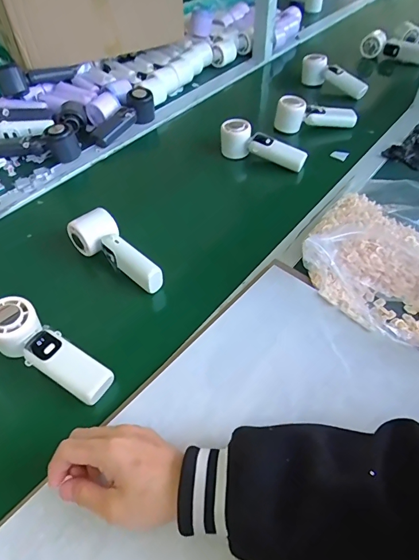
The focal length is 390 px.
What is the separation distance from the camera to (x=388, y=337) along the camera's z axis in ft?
1.506

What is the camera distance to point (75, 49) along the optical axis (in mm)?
876

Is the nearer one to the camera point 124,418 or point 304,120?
point 124,418

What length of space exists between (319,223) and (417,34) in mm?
930

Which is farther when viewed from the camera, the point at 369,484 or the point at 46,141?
the point at 46,141

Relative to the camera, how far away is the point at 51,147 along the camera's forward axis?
0.718m

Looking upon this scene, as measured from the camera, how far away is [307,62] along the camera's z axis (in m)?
0.971

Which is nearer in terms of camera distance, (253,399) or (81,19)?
(253,399)

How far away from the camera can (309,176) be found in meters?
0.749

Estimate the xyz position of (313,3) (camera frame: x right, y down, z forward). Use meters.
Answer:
(0.355, -0.947, 1.342)

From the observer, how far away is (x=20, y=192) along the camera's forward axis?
0.686 meters

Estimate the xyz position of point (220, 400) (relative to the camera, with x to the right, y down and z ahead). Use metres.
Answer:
(0.012, 0.130, 0.424)

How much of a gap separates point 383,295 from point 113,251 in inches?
14.53

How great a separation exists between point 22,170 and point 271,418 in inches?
24.75

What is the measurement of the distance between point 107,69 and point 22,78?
0.719 feet

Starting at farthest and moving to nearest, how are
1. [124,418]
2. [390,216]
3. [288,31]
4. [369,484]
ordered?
1. [288,31]
2. [390,216]
3. [124,418]
4. [369,484]

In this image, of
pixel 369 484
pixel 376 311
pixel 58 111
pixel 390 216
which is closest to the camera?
pixel 369 484

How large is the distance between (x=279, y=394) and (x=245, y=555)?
6.21 inches

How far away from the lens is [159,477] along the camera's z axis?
321 mm

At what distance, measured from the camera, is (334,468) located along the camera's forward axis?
1.013 feet

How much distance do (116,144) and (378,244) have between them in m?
0.537

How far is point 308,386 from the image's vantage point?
43.9 cm

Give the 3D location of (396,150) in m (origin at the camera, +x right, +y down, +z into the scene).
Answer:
(0.357, -0.245, 0.745)
